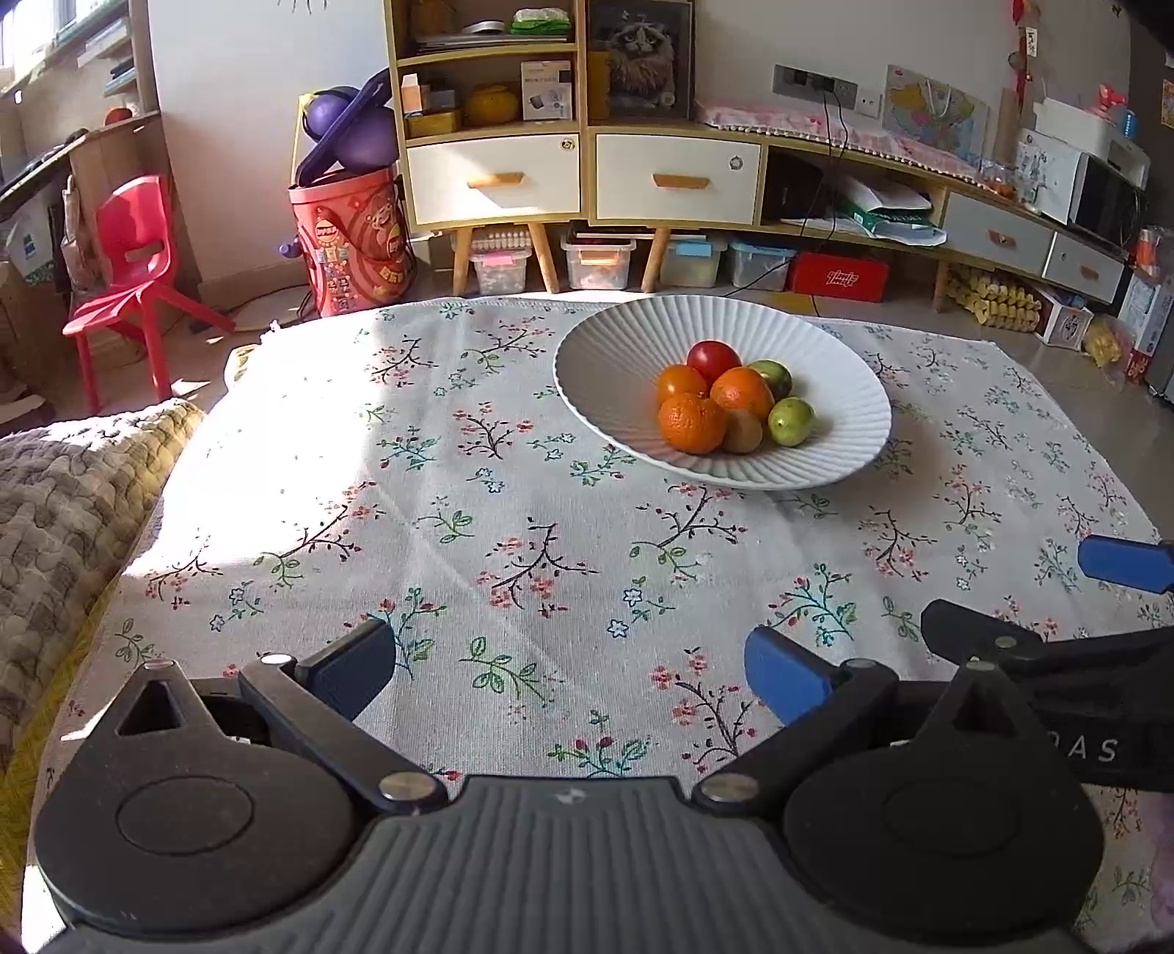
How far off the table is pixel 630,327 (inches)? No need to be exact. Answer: 1
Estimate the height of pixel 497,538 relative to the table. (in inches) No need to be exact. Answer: 0
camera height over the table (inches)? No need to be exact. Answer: 8
